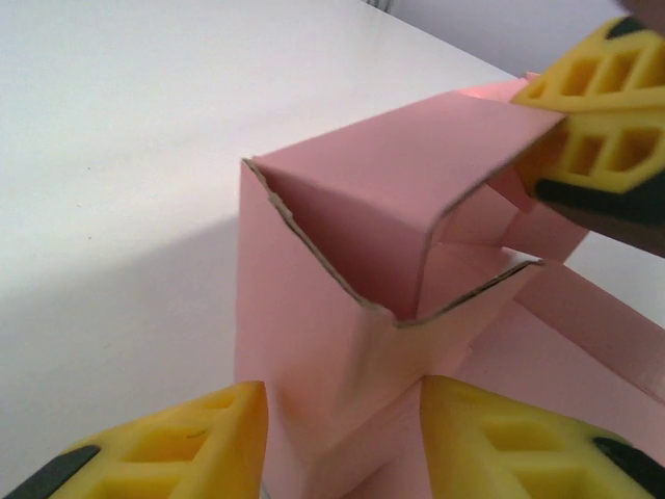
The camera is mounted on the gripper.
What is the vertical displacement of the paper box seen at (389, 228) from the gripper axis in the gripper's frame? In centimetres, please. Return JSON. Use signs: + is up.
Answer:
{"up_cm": 4.3}
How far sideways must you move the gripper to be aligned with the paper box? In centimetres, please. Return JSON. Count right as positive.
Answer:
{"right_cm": 0.9}
